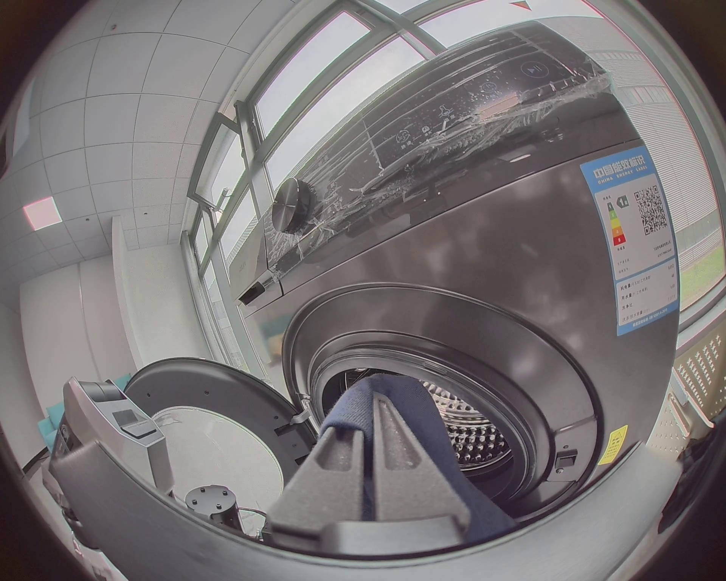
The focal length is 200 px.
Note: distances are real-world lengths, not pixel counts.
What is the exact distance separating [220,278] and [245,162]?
1667mm

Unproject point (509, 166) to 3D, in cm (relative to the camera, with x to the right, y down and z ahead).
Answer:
(8.6, -7.3, 8.8)

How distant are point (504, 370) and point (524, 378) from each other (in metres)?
0.017

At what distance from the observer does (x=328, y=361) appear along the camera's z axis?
238 millimetres

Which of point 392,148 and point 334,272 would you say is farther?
point 334,272

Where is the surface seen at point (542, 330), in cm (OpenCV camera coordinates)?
(11.6, 2.7, 9.9)

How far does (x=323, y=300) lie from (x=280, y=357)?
7.00 inches

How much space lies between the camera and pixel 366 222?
0.150 m

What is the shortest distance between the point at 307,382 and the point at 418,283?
0.258m

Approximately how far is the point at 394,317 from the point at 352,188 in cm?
11.3

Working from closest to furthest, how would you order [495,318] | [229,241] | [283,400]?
[495,318] → [283,400] → [229,241]

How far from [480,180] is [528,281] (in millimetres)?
68

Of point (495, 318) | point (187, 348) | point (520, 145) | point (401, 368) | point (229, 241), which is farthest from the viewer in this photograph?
point (187, 348)

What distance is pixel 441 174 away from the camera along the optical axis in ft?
0.361

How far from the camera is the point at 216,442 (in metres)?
0.223

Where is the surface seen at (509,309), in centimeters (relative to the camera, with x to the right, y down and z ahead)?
(9.6, 1.3, 11.0)

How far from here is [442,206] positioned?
11.8cm

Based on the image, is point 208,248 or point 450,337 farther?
point 208,248

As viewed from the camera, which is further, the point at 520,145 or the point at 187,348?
the point at 187,348

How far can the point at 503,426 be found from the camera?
0.126 meters

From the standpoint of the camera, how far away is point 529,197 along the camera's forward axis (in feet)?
0.284

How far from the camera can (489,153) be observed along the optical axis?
90 mm

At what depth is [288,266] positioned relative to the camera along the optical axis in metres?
0.222
